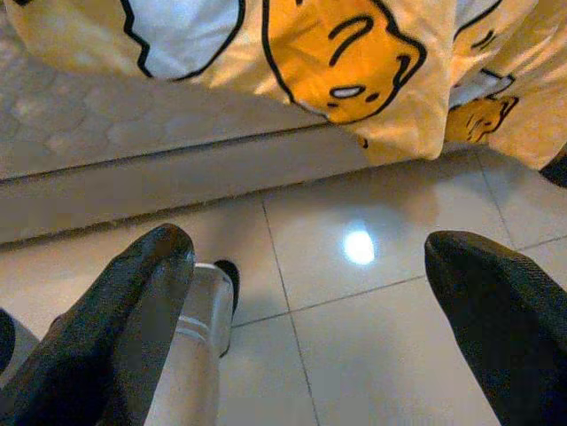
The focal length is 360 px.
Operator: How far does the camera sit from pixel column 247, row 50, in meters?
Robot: Roughly 0.310 meters.
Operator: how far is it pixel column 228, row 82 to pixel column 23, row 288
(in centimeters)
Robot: Roughly 58.9 centimeters.
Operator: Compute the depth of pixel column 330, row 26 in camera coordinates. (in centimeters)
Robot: Roughly 29.4 centimeters.
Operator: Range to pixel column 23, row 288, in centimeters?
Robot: Roughly 65.5 centimeters.
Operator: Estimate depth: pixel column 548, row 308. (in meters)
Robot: Roughly 0.064 meters.
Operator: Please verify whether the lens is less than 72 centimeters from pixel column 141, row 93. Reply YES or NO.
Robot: YES.
